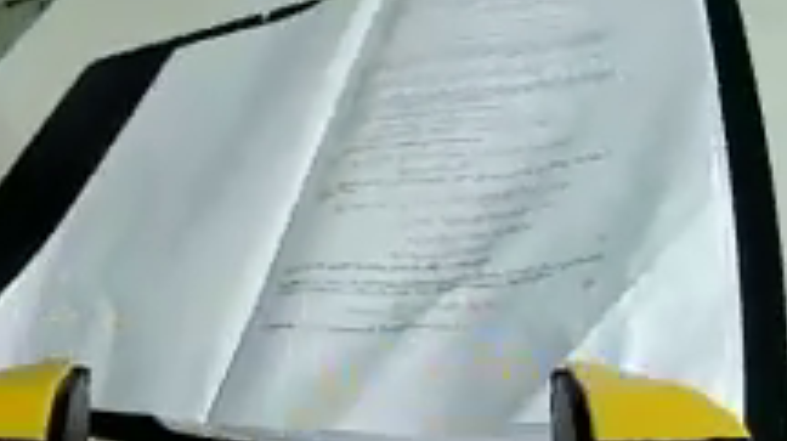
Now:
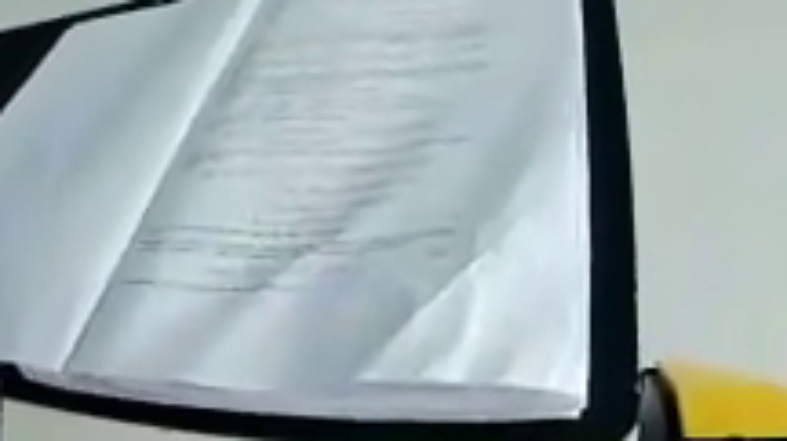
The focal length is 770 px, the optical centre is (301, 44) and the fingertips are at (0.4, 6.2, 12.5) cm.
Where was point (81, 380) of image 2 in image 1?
[227, 430]
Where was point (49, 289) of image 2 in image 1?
[184, 336]
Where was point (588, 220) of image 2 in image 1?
[734, 240]
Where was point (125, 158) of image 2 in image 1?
[251, 192]
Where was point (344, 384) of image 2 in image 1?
[502, 424]
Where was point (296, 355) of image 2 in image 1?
[452, 396]
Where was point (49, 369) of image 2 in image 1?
[193, 420]
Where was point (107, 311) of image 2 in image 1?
[248, 358]
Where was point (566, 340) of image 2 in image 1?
[723, 369]
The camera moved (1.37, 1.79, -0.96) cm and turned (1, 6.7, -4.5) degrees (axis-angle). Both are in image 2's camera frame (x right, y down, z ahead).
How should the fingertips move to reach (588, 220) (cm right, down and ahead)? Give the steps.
Same point in image 1: (734, 240)
Lens distortion: too large to triangulate
Estimated depth ≈ 24.7 cm
Right of the camera ≈ 9.9 cm
Down from the camera ≈ 6.0 cm
From the fingertips = (right, down, depth) − fingertips = (9.9, 6.0, 24.7) − (0.4, 6.2, 12.5) = (9.5, -0.2, 12.2) cm
Between the fingers? no
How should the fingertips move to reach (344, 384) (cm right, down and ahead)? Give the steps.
Same point in image 1: (502, 424)
Lens distortion: too large to triangulate
Estimated depth ≈ 21.7 cm
Right of the camera ≈ 1.3 cm
Down from the camera ≈ 10.3 cm
From the fingertips = (right, down, depth) − fingertips = (1.3, 10.3, 21.7) − (0.4, 6.2, 12.5) = (0.9, 4.1, 9.2) cm
Between the fingers? no
